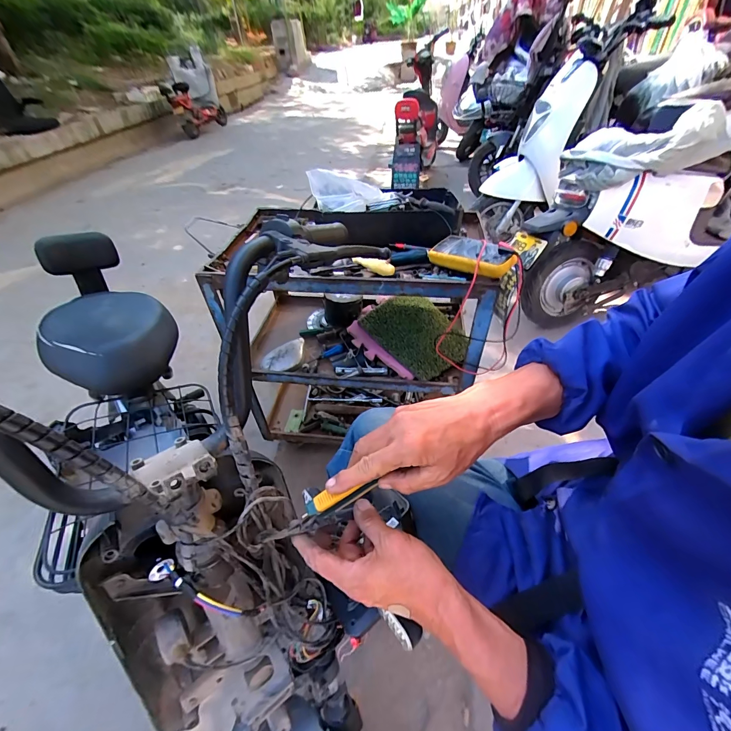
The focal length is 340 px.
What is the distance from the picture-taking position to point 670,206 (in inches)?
47.91

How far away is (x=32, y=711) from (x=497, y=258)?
1.381 metres

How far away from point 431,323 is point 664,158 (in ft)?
3.190

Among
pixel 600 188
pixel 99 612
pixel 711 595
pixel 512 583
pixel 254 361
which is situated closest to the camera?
pixel 711 595

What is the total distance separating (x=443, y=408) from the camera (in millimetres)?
343

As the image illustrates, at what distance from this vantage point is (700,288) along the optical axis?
268 mm

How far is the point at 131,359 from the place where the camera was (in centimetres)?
61.7

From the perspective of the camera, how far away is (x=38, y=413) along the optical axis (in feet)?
4.253

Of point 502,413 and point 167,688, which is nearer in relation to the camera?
point 502,413

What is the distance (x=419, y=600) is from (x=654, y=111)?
2274 millimetres

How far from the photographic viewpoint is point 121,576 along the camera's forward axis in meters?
0.331

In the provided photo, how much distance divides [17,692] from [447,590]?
43.74 inches

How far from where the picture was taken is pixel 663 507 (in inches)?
8.71

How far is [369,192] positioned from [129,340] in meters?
0.585

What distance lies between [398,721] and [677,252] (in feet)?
5.662

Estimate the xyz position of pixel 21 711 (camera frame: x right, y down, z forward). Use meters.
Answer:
(-0.753, 0.756, 0.753)

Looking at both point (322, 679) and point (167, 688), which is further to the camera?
point (322, 679)

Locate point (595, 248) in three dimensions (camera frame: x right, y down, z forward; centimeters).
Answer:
(96.5, -49.3, 144.7)

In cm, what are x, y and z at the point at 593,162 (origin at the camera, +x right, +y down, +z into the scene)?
(79.4, -70.5, 119.7)

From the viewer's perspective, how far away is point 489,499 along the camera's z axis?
452mm

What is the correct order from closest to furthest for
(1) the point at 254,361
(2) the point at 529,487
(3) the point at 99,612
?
1. (3) the point at 99,612
2. (2) the point at 529,487
3. (1) the point at 254,361

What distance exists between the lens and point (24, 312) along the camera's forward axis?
1.562 m

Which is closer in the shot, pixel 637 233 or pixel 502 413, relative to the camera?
pixel 502 413
